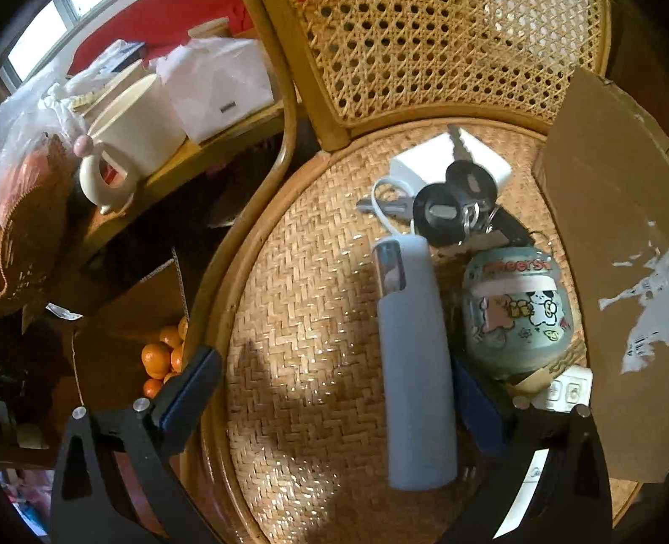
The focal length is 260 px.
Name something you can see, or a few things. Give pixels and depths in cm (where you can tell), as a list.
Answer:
- woven rattan chair seat (300,318): 13.7 cm
- box wall (608,251)
- white power strip (566,390)
- pale blue cylinder (414,356): 8.8 cm
- decorated round tin (518,310): 8.7 cm
- cream mug (136,124): 15.7 cm

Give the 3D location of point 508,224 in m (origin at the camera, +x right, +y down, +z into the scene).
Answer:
(0.092, -0.025, 0.114)

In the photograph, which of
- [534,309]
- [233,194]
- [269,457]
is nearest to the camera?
[534,309]

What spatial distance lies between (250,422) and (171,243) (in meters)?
0.34

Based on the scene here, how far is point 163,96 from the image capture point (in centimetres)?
16.3

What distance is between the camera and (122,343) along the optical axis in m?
0.44

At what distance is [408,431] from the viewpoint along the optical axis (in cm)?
7.7

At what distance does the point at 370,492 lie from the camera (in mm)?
92

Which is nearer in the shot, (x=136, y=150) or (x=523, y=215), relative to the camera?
(x=523, y=215)

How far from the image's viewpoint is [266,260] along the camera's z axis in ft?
0.53

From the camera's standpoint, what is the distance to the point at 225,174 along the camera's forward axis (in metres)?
0.41

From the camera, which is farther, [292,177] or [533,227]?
[292,177]

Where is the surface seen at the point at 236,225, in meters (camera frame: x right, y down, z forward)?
(-0.066, -0.031, 0.164)

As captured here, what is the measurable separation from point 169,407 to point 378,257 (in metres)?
0.10

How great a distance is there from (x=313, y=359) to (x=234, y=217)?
0.30m

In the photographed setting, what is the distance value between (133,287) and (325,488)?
0.39 m

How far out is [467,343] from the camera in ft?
0.33

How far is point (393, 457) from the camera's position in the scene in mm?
77
